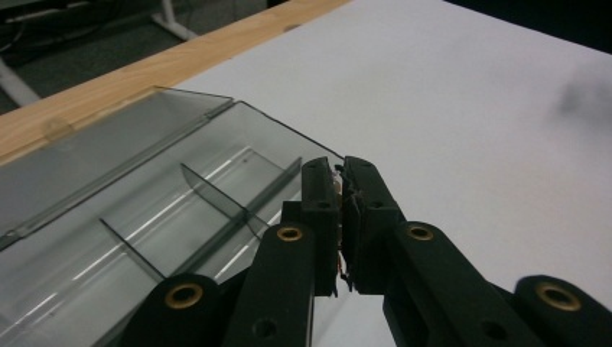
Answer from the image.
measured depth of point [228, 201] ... 0.204 metres
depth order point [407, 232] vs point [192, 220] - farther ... point [192, 220]
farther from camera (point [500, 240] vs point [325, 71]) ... point [325, 71]
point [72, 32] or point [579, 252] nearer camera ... point [579, 252]
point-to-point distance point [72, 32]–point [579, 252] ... 2.094 metres
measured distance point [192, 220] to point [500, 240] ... 0.221 metres
